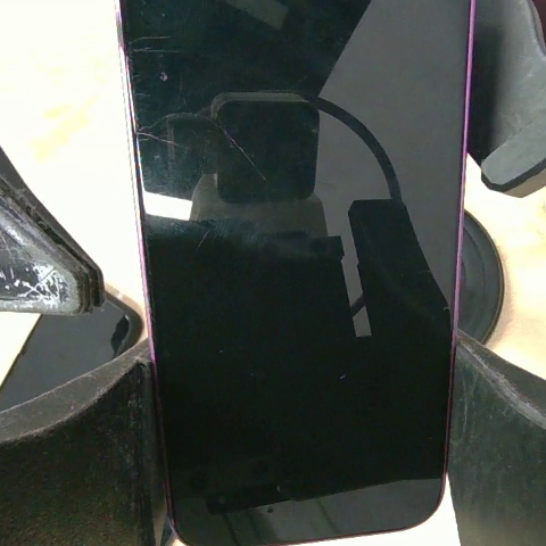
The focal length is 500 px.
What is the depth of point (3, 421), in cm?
7.6
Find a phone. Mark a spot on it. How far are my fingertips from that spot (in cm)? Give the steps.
Where the fingertips would meet: pixel (311, 331), depth: about 15.0 cm
Phone: pixel (298, 96), depth: about 10.0 cm
Forward = object depth - fingertip depth = 10.0 - 15.0 = -5.0 cm
Right of the fingertips: about -0.2 cm
Down from the fingertips: about -5.3 cm
Distance = sqrt(forward^2 + right^2 + down^2) = sqrt((-5.0)^2 + (-0.2)^2 + (-5.3)^2) = 7.3 cm
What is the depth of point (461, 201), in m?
0.110
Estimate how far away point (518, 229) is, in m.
0.278
